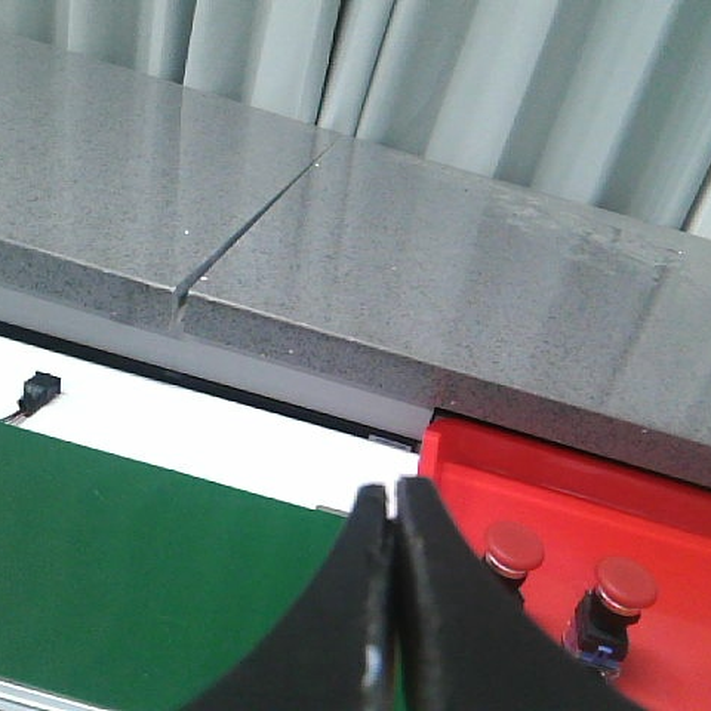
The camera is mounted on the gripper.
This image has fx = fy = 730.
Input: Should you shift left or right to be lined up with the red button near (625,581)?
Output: right
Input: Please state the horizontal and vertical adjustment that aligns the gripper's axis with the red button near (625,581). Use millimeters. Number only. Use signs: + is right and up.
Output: [134, -214]
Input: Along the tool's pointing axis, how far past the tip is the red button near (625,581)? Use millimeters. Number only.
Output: 257
